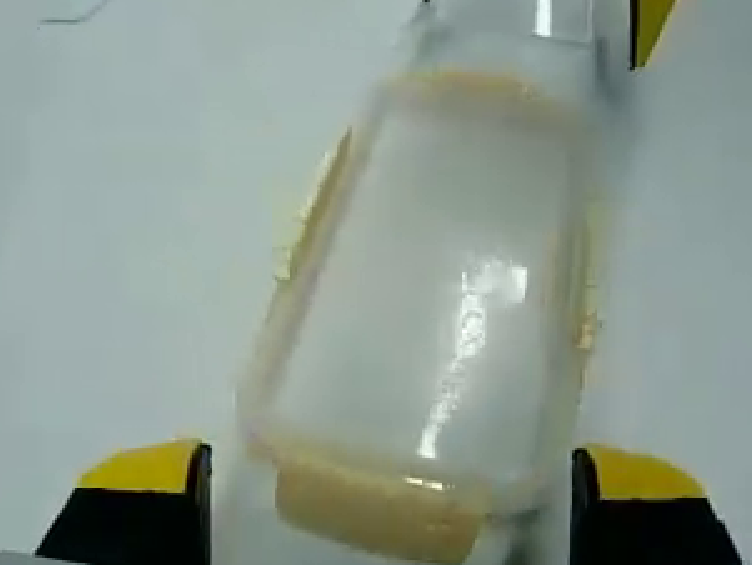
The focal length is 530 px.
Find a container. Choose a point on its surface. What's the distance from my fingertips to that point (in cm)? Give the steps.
Where the fingertips would meet: pixel (384, 411), depth ≈ 12.4 cm
Container: pixel (410, 388), depth ≈ 17.0 cm
Forward = object depth - fingertip depth = 17.0 - 12.4 = 4.6 cm
Right of the fingertips ≈ 0.8 cm
Down from the fingertips ≈ 1.0 cm
Distance = √(forward² + right² + down²) = √(4.6² + 0.8² + 1.0²) = 4.8 cm
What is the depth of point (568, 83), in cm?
26.1
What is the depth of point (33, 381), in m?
0.168
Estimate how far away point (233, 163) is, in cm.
23.2
